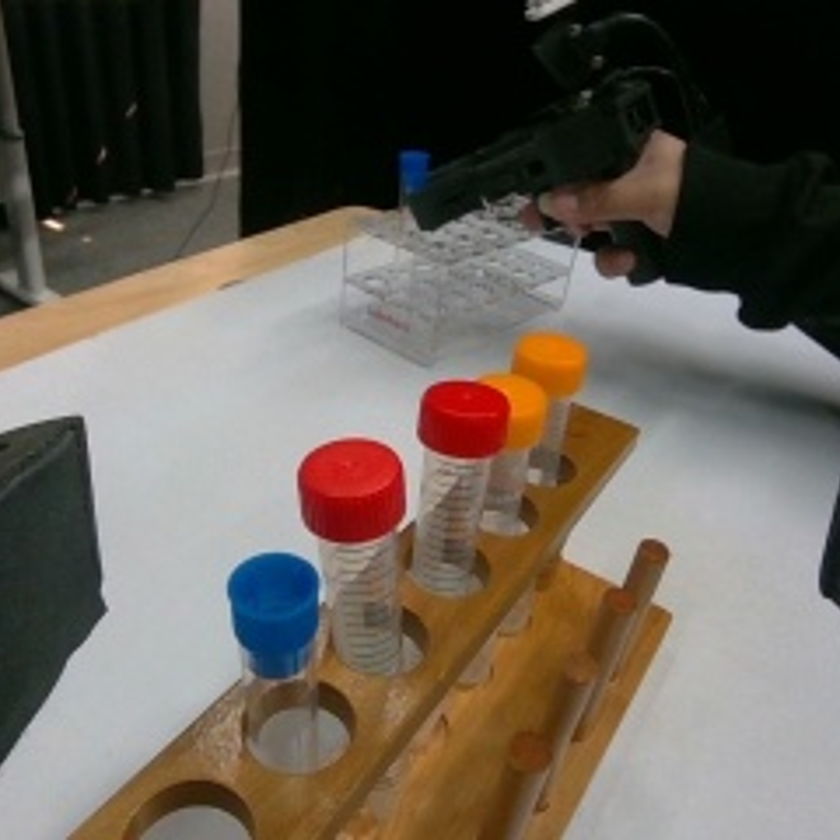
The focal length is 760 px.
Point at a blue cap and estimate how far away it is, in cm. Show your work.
Location: (271, 582)
Opposite edges: (273, 554), (273, 677)
Apparent size = 677 − 554 = 123 px
True size ≈ 2.2 cm
Depth = focal length × true size / apparent size = 760 × 2.2 / 123 = 13.6 cm
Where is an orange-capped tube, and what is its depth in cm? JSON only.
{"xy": [551, 358], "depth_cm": 21.5}
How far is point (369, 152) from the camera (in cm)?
146.4
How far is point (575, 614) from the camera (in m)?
0.284
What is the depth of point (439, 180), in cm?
42.4
